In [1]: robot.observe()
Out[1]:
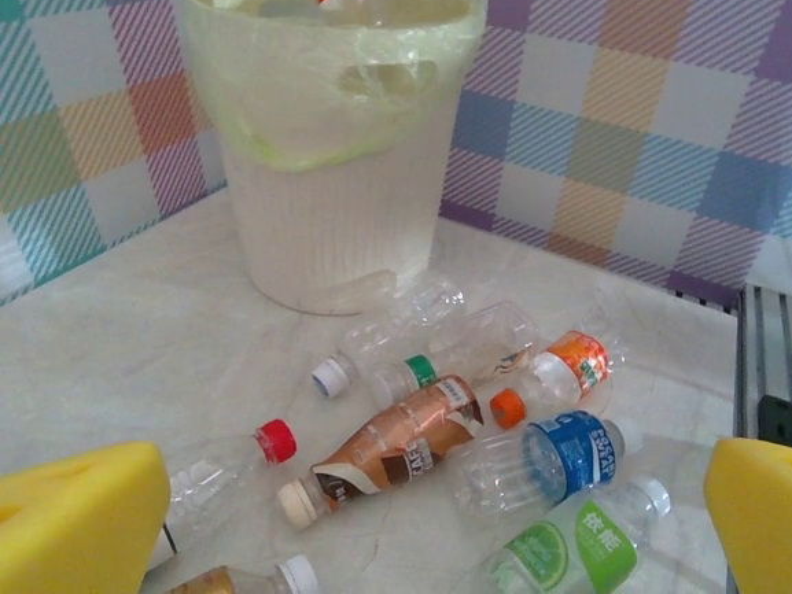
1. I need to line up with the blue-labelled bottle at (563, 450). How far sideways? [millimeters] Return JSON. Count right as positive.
{"right_mm": 97}
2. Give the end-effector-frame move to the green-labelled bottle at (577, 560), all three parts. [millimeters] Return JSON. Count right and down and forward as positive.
{"right_mm": 90, "down_mm": 239, "forward_mm": 151}
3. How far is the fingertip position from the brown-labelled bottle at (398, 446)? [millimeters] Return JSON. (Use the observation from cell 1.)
{"result_mm": 320}
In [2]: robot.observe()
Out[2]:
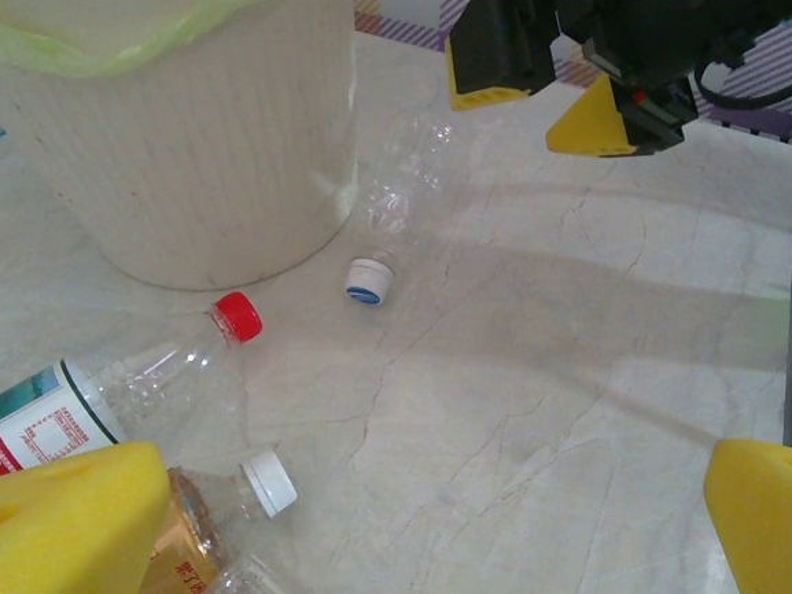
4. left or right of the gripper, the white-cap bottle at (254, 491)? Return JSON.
{"result": "left"}
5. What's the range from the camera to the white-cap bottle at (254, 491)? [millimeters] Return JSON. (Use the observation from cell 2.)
{"result_mm": 263}
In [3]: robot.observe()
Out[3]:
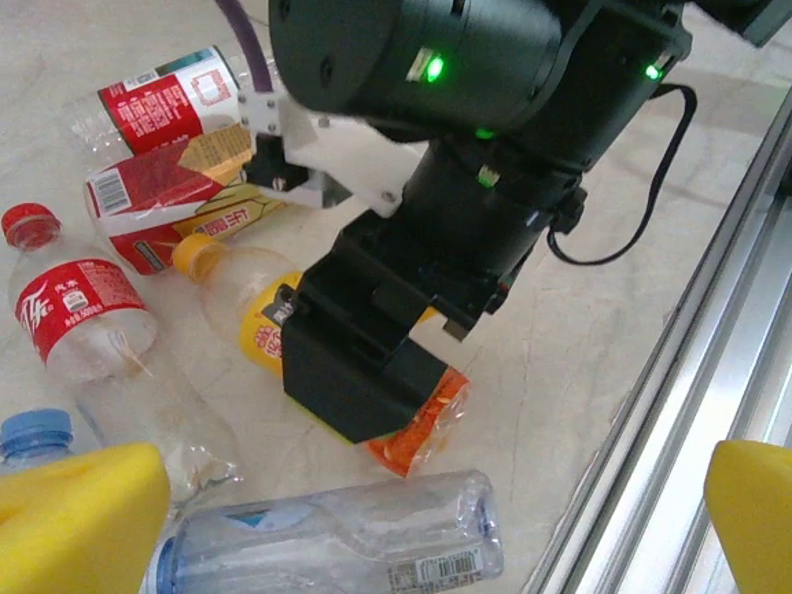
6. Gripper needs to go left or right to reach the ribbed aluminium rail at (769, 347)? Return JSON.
{"result": "right"}
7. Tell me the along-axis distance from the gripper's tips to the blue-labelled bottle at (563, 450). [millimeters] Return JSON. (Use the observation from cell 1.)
{"result_mm": 228}
